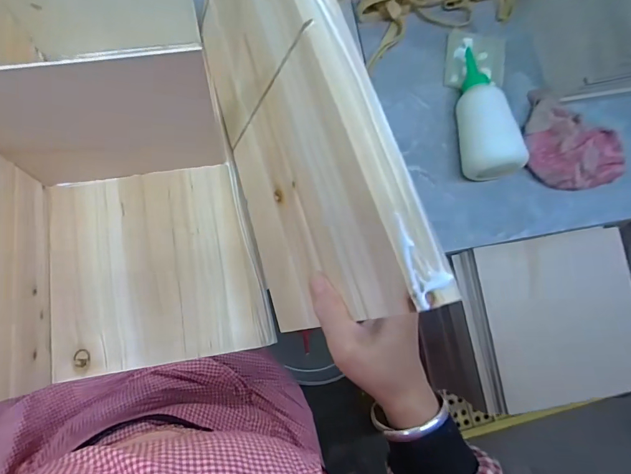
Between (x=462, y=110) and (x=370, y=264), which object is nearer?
(x=370, y=264)

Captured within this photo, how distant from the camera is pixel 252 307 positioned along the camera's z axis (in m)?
0.406

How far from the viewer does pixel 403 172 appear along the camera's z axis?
23.9 centimetres

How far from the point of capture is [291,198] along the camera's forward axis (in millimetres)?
329

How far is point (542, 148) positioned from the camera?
49.7 centimetres

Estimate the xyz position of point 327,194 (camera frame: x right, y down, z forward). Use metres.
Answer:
(0.008, -0.031, 0.285)

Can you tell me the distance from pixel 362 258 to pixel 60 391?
1.513 ft

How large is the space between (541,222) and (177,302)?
43.3 centimetres

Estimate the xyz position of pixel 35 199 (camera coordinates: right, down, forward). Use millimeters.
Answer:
(-274, -37, 362)

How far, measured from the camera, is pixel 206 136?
40.4 cm

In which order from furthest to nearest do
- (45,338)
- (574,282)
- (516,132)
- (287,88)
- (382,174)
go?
(574,282) → (516,132) → (45,338) → (287,88) → (382,174)

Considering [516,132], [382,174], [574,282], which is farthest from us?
[574,282]

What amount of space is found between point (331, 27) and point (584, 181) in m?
0.400

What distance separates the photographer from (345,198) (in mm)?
267

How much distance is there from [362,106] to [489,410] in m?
0.401

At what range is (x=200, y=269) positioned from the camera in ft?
1.321

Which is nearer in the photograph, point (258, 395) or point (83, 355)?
point (83, 355)

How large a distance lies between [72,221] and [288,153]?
0.798ft

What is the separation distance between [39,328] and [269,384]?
10.83 inches

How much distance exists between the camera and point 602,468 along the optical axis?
4.539ft

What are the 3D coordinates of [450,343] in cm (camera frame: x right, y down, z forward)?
(17.8, 14.3, 54.4)

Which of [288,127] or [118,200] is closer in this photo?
[288,127]

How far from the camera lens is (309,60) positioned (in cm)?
27.1
